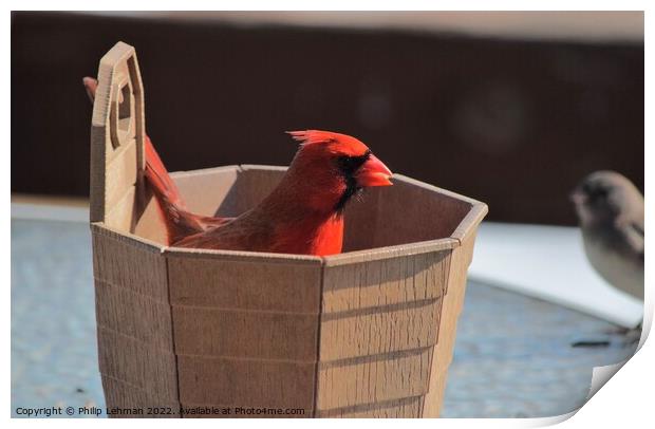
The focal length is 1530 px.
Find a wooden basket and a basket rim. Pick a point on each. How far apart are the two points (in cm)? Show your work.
Wooden basket: at (268, 296), depth: about 72.8 cm
Basket rim: at (332, 259), depth: about 71.5 cm
Offset in the image plane: about 3.5 cm
Depth offset = 72.8 - 71.5 = 1.3 cm
Straight-line distance = sqrt(offset in the image plane^2 + depth offset^2) = sqrt(3.5^2 + 1.3^2) = 3.7 cm
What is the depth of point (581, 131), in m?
0.936
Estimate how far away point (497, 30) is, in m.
0.877
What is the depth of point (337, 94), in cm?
95.4
